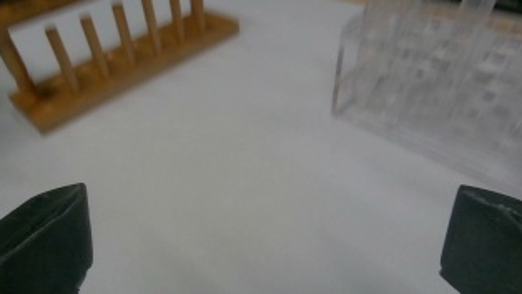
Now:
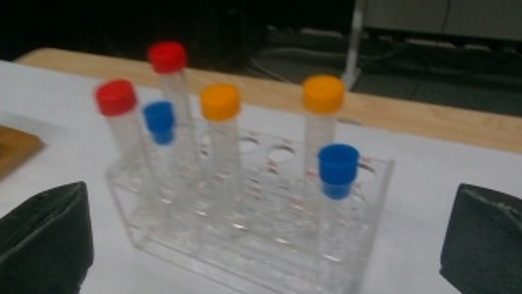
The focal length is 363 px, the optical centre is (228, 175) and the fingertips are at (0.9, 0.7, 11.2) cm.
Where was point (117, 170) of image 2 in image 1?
[352, 24]
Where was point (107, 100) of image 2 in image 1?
out of view
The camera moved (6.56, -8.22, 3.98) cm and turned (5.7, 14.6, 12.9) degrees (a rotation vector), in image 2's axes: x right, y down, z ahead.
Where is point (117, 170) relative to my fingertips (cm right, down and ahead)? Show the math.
Match in image 1: (352, 24)
Lens distortion: small
Without the rotation = (352, 24) rotated by (-5.7, -14.6, -12.9) degrees = (224, 58)
Parallax in y = 58 - 170 = -112 px
Pixels from centre = 58 - 175 = -117 px
Depth = (focal length · move down - pixels from centre · move ahead) / parallax = (363 · (-8.22) - (-117) · 3.98) / (-112) = (-2983.86 - (-465.66)) / (-112) = -2518.2 / (-112) = 22.5 cm
Right of the camera = (x - centre x) · depth / focal length = (117 - 228) · 22.5 / 363 = -6.9 cm
Down from the camera = (y - centre y) · depth / focal length = (170 - 175) · 22.5 / 363 = -0.3 cm
From the fingertips = (right, down, depth) - fingertips = (-6.9, -0.3, 22.5) - (0.9, 0.7, 11.2) = (-7.8, -1.0, 11.3) cm
Is that point where the fingertips would close? no
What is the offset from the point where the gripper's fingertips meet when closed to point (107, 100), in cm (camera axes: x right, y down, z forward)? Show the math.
Match in image 1: out of view, so can't triangulate
Depth by eye ≈ 17.8 cm
Right of the camera = (x - centre x) · depth / focal length = (107 - 228) · 17.8 / 363 = -5.9 cm
Down from the camera = (y - centre y) · depth / focal length = (100 - 175) · 17.8 / 363 = -3.7 cm
From the fingertips = (right, down, depth) - fingertips = (-5.9, -3.7, 17.8) - (0.9, 0.7, 11.2) = (-6.8, -4.4, 6.6) cm
Is that point where the fingertips would close? no
